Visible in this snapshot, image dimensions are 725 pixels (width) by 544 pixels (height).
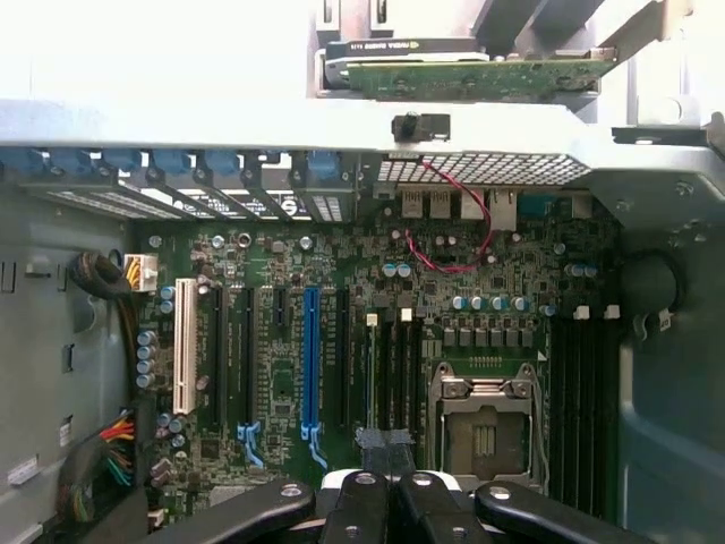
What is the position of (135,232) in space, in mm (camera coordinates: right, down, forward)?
(-152, -30, 297)

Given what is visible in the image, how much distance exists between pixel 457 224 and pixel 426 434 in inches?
5.58

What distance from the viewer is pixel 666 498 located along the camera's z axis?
25.7 centimetres

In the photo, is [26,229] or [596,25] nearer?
[26,229]

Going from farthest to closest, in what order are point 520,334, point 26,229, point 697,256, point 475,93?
point 520,334 → point 475,93 → point 697,256 → point 26,229

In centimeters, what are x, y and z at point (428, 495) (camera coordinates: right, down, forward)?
(1.4, 4.6, 9.3)

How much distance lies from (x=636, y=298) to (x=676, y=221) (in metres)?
0.083

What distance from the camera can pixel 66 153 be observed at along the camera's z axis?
17.6 centimetres

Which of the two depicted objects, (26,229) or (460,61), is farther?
(460,61)

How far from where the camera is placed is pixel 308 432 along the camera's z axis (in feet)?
0.941

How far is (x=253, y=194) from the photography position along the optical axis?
0.207m

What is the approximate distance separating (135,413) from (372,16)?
297 mm

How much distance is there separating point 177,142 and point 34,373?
0.482 feet

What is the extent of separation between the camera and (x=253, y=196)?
8.41 inches

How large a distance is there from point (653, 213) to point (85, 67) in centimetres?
37.1

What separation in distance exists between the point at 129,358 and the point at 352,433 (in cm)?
15.7

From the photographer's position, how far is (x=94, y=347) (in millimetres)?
260

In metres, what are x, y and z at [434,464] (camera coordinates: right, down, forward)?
(0.048, 0.124, 0.296)

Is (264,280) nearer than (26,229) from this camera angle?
No

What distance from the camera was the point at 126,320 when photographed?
0.287 metres

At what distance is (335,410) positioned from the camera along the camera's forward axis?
0.295 metres

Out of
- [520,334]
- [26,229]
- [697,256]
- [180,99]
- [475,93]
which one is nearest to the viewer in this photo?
[180,99]

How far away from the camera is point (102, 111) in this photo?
0.147 m
